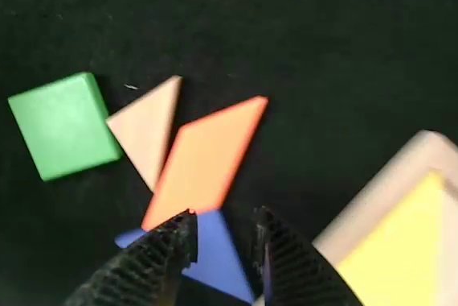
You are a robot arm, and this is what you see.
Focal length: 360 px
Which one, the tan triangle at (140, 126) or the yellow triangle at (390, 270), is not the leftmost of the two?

the yellow triangle

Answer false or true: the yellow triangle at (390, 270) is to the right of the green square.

true

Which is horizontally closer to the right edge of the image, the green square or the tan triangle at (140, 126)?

the tan triangle

